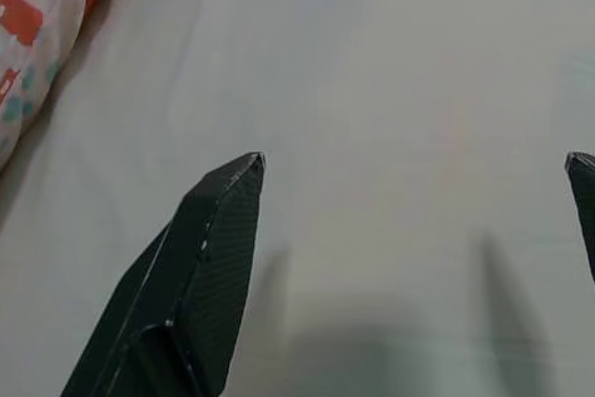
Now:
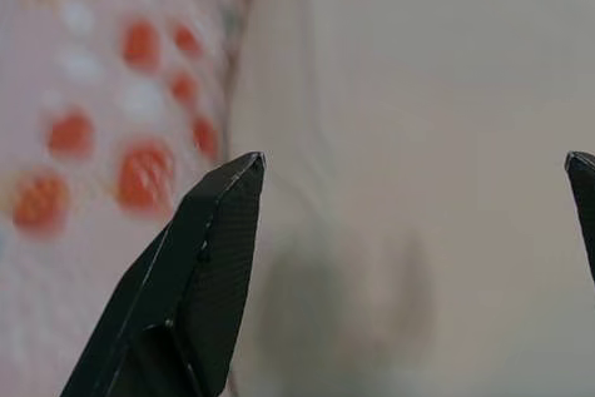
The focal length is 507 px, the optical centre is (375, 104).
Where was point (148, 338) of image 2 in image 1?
on the gripper
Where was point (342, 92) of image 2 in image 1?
[237, 69]
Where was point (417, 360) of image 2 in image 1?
out of view
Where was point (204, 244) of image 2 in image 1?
on the gripper
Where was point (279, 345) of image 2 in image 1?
out of view
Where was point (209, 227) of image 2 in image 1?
on the gripper
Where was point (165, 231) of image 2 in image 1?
on the gripper
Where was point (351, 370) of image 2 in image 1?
out of view
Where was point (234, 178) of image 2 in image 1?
on the gripper
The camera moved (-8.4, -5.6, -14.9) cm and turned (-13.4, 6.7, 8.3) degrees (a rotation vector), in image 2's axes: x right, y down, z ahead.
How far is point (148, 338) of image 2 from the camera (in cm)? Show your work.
Same point in image 1: it moves with the camera, so can't triangulate
Estimated depth ≈ 6.6 cm
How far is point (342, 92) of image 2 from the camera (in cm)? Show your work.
Same point in image 1: (237, 69)
Lens distortion: small
Without the rotation = (237, 69) rotated by (13.4, -6.7, -8.3) degrees = (151, -31)
Disparity in x = 151 - 342 = -191 px
Pixels from centre = 151 - 375 = -224 px
Depth = (focal length * move right - pixels from centre * move ahead) / disparity = (507 * (-8.4) - (-224) * (-14.9)) / (-191) = (-4258.8 - 3337.6) / (-191) = -7596.4 / (-191) = 39.8 cm
